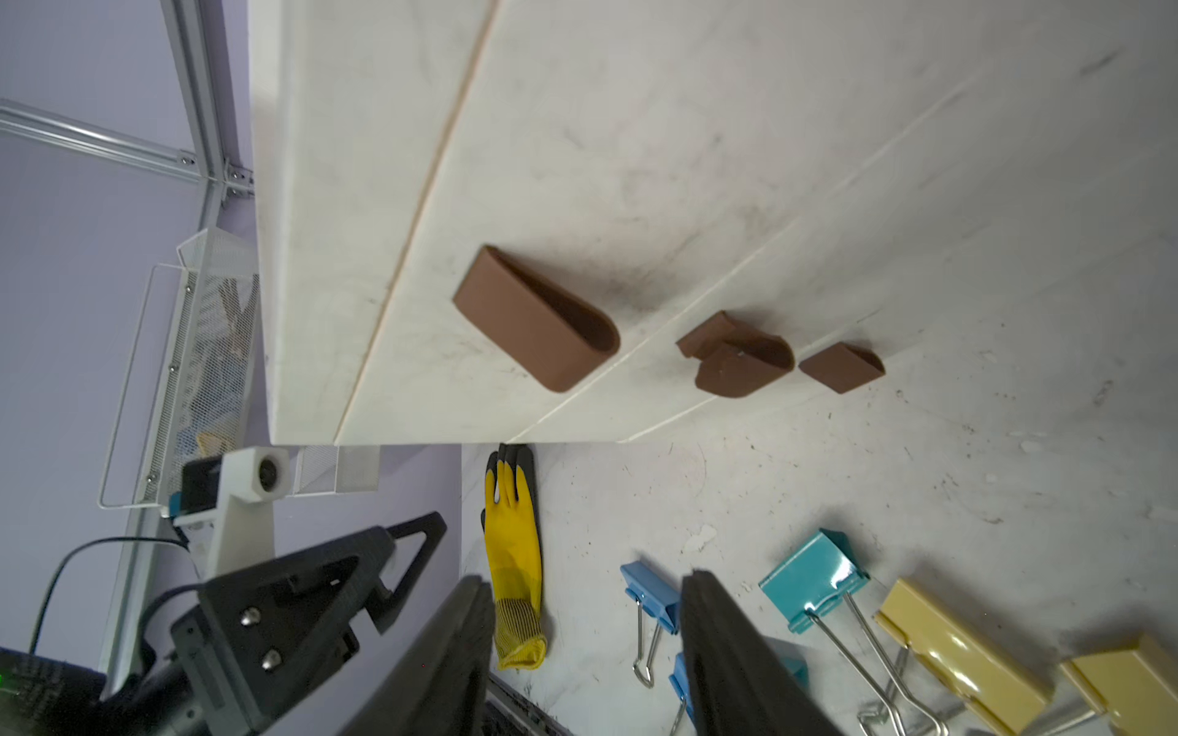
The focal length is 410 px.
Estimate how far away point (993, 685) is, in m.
0.16
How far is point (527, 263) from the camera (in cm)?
9.0
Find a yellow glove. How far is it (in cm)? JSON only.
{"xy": [509, 517], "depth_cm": 50.1}
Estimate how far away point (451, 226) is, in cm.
7.7
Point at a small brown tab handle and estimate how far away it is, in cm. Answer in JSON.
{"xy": [746, 356], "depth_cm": 13.6}
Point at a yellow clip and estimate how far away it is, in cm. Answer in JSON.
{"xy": [1000, 691], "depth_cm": 15.6}
